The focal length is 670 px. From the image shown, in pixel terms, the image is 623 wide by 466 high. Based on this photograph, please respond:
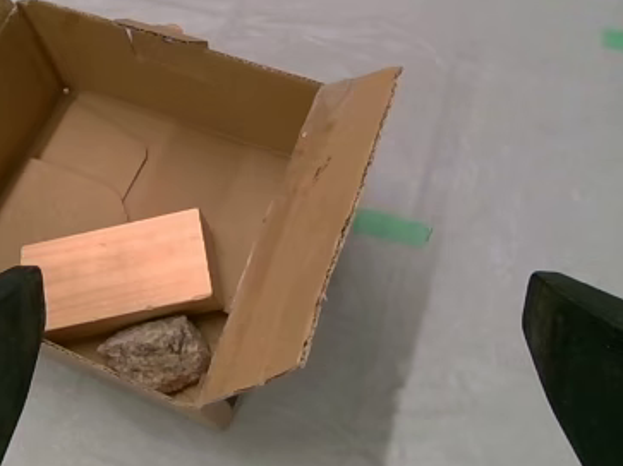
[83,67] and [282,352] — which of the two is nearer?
[282,352]

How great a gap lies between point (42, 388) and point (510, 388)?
0.297m

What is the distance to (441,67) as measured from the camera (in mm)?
534

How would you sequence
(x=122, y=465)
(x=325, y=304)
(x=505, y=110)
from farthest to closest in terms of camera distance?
(x=505, y=110), (x=325, y=304), (x=122, y=465)

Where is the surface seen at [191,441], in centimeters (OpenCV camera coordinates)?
(-7.5, 12.8, 41.5)

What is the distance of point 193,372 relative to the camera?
41.4 centimetres

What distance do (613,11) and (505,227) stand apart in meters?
0.221

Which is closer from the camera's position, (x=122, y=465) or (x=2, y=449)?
(x=2, y=449)

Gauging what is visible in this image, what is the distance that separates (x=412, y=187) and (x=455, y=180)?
0.032m

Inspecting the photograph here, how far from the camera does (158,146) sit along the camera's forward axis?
49.3cm

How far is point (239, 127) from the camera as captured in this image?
0.475 metres

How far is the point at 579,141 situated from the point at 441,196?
11.2cm

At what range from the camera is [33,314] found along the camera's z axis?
0.099 m

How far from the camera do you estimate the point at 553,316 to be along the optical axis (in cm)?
10.5

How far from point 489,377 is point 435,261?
82mm

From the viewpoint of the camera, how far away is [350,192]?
302mm

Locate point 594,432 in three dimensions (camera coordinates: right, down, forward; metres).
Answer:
(0.038, 0.027, 0.097)

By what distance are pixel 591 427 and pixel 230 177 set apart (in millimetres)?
402

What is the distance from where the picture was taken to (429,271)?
466 millimetres

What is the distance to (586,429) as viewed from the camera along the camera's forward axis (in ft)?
0.324

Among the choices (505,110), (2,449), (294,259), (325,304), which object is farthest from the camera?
(505,110)

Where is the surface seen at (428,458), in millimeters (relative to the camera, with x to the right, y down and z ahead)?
(67, 133, 416)

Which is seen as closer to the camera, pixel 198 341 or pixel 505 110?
pixel 198 341
